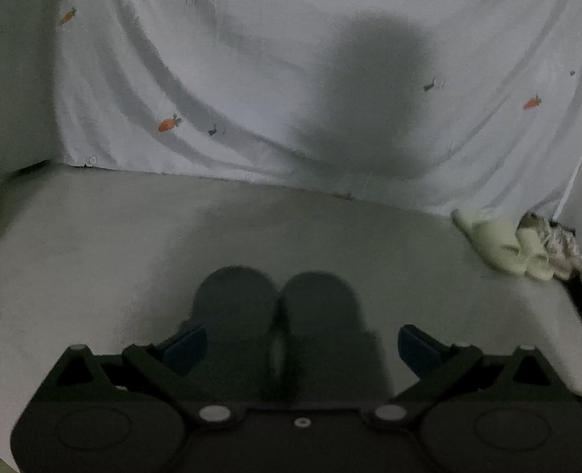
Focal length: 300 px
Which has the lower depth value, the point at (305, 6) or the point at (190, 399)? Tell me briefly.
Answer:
The point at (190, 399) is closer to the camera.
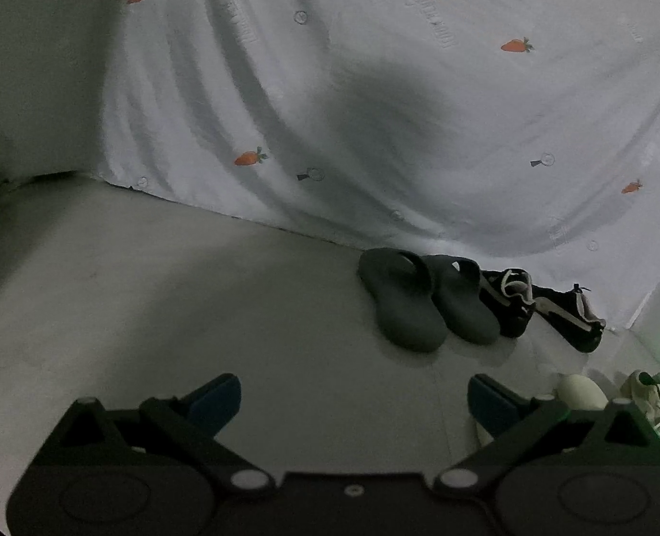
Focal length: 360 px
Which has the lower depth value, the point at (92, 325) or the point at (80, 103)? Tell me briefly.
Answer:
The point at (92, 325) is closer to the camera.
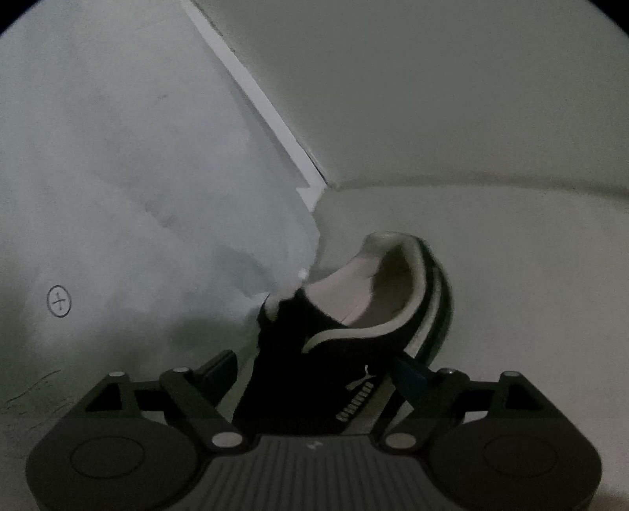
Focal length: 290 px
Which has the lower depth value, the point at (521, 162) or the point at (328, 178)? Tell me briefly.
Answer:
The point at (521, 162) is closer to the camera.
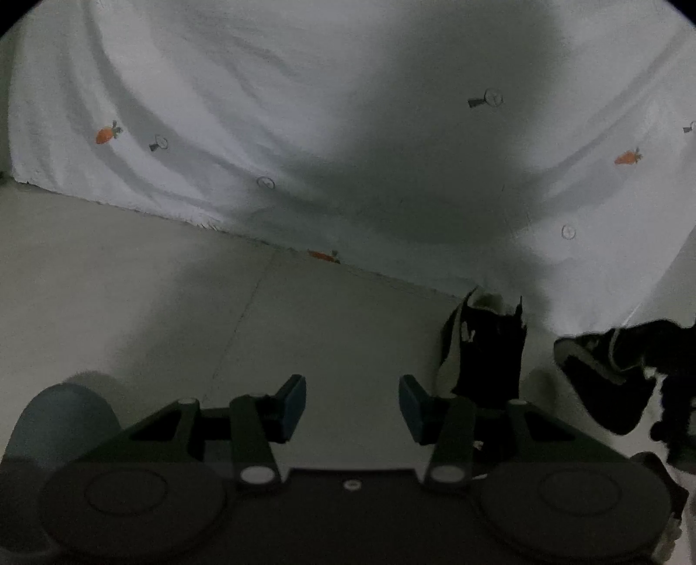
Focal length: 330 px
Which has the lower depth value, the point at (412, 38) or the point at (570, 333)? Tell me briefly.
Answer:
The point at (412, 38) is closer to the camera.
